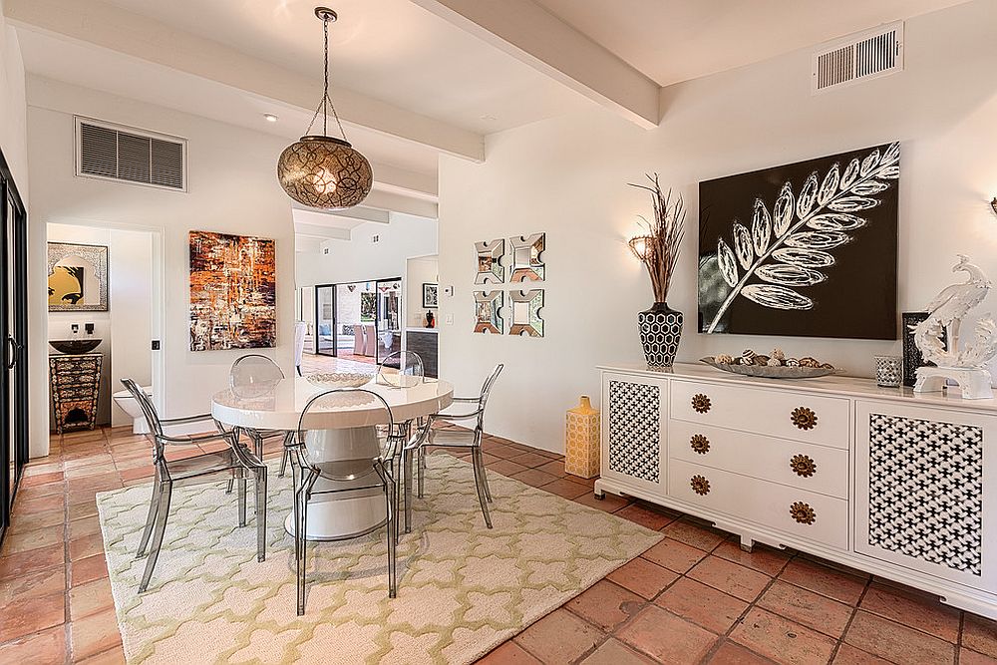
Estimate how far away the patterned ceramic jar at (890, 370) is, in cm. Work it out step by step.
Edge pixels: (888, 356), (888, 387)
Real size ≈ 15.2 cm
Size in the image = 387 − 356 = 31 px
Focal length ≈ 510 px
Distance = focal length × real size ÷ size in the image = 510 × 15.2 ÷ 31 = 250.1 cm
